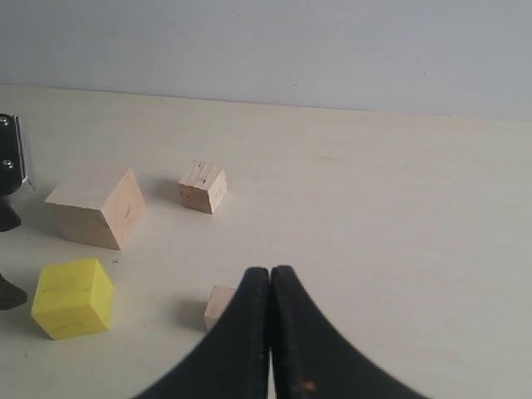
Input: need width of the pale wood cube seen at (204, 183)
Measure in m.
Output: roughly 0.071 meters
Input: What's the 3D distance the yellow cube seen at (72, 301) to the pale wood cube seen at (204, 183), in m?
Output: roughly 0.212 meters
Input: From this vantage point, how far off is the pale wood cube seen at (204, 183), in m?
Output: roughly 0.556 meters
Input: Say the depth of the yellow cube seen at (72, 301). Measure in m.
Output: roughly 0.426 meters
